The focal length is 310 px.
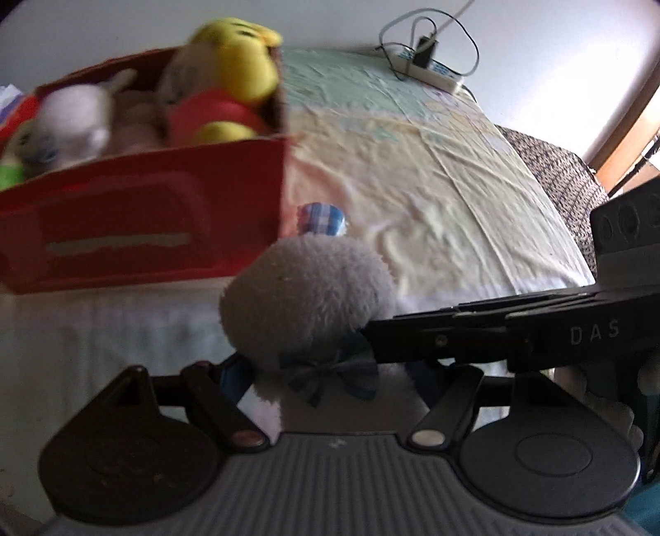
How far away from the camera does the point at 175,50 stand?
0.203m

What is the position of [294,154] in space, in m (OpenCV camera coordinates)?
(-0.052, -0.136, 0.330)

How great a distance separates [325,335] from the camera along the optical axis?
0.350 feet

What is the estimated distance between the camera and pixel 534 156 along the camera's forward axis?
75.3cm

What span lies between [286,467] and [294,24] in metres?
0.710

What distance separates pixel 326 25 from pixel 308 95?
0.884 feet

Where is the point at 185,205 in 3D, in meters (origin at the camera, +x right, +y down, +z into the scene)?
(-0.090, -0.040, 0.159)

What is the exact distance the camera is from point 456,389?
82 millimetres

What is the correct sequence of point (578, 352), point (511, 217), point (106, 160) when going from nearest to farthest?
1. point (578, 352)
2. point (106, 160)
3. point (511, 217)

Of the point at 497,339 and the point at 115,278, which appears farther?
the point at 115,278

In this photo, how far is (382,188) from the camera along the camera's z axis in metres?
0.326

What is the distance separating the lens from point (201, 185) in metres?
0.150

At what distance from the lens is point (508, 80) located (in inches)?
25.77

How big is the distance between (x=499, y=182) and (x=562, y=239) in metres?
0.127

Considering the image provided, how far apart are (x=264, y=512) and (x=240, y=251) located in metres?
0.189

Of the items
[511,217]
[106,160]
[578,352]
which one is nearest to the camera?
[578,352]

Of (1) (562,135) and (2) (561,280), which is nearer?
(2) (561,280)

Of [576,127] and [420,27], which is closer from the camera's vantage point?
[420,27]

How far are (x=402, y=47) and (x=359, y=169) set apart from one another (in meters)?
0.468

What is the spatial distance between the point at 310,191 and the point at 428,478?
0.287 metres

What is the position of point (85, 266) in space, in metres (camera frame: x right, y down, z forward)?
(-0.194, -0.006, 0.174)

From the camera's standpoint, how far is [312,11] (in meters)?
0.459

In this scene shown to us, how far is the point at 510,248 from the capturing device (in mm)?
320
